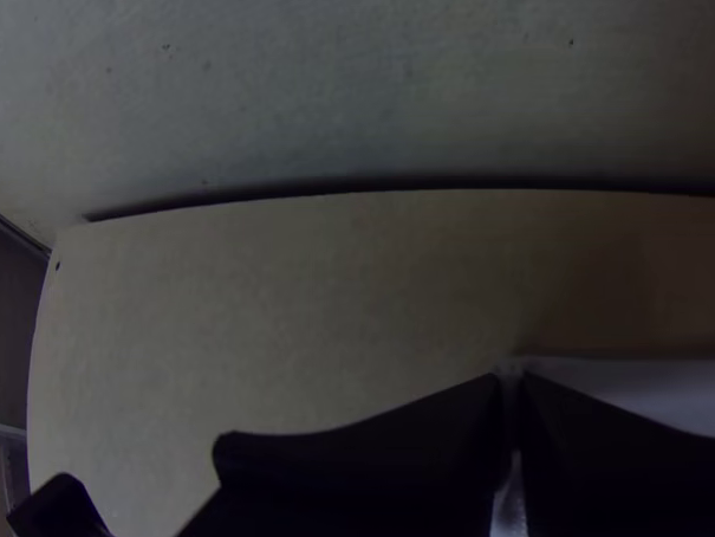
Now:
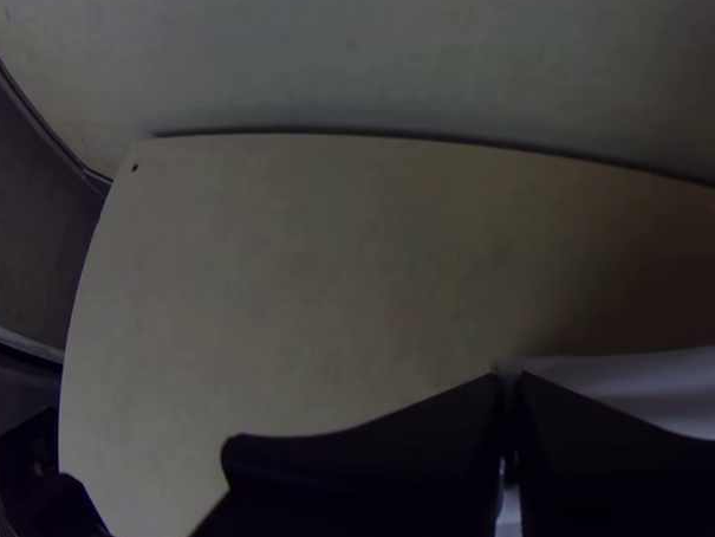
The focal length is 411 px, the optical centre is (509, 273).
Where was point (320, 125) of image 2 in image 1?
[227, 185]
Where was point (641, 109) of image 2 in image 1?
[711, 86]
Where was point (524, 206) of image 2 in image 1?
[522, 289]
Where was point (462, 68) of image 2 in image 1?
[373, 58]
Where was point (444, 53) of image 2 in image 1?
[335, 40]
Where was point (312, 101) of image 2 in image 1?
[200, 156]
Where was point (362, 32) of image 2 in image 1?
[207, 43]
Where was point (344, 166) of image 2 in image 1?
[243, 249]
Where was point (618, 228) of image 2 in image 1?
[692, 306]
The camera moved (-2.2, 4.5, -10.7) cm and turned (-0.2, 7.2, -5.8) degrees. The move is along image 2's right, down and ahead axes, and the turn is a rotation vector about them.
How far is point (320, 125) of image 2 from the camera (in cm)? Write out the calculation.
Same point in image 1: (227, 185)
Lens distortion: too large to triangulate
Estimated depth ≈ 25.4 cm
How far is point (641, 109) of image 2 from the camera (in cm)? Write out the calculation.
Same point in image 1: (711, 86)
Lens distortion: too large to triangulate
Estimated depth ≈ 23.2 cm
